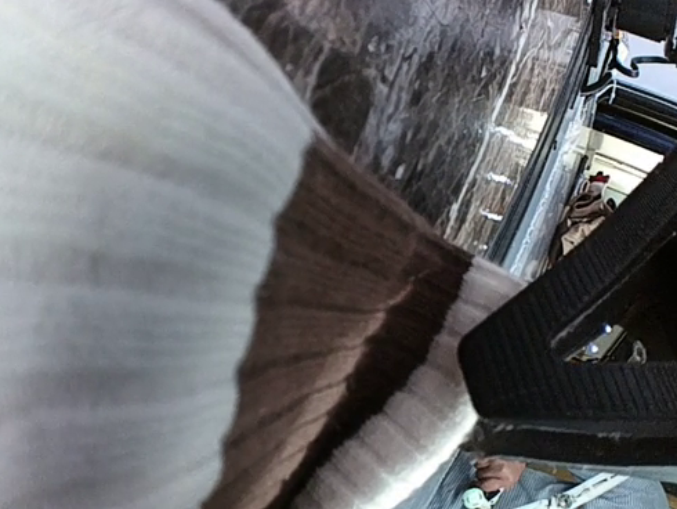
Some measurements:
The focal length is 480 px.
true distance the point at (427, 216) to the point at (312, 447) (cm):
5.8
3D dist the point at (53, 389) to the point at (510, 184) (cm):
19.4
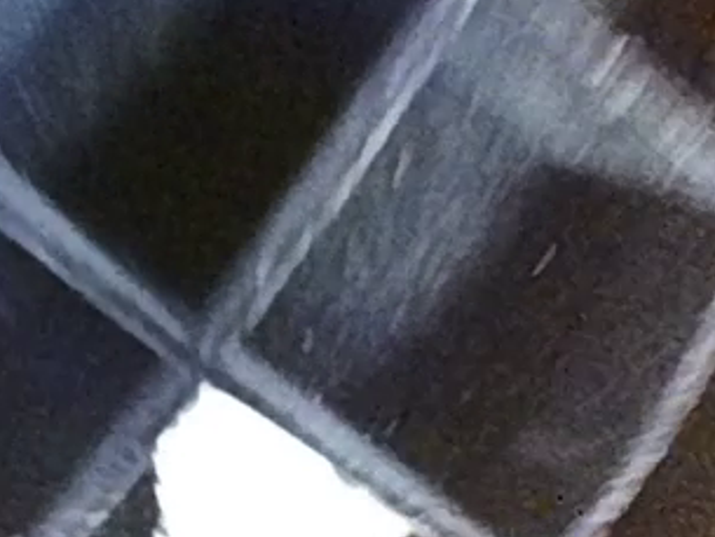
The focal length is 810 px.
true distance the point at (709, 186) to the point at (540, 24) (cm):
4.8
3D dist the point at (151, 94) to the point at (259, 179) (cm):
3.1
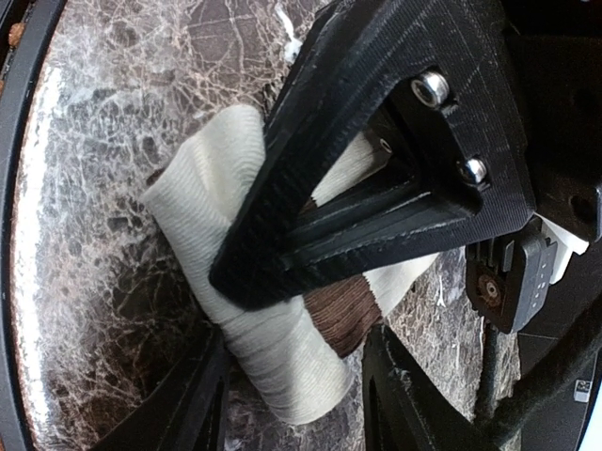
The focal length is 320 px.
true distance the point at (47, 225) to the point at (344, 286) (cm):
8.7
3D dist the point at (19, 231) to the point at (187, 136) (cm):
5.6
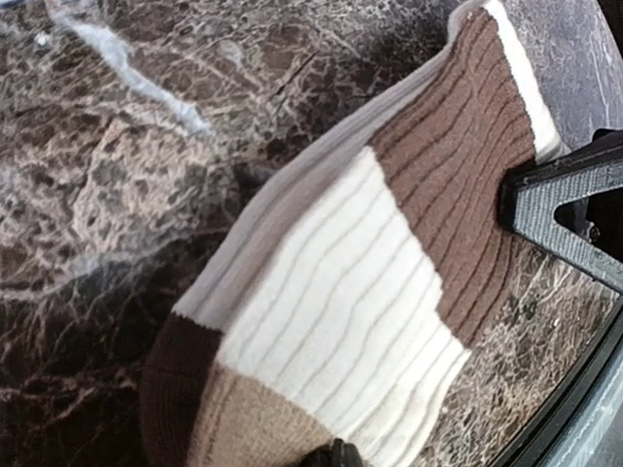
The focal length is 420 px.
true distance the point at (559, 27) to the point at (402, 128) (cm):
15.2
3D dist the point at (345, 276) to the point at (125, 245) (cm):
4.2
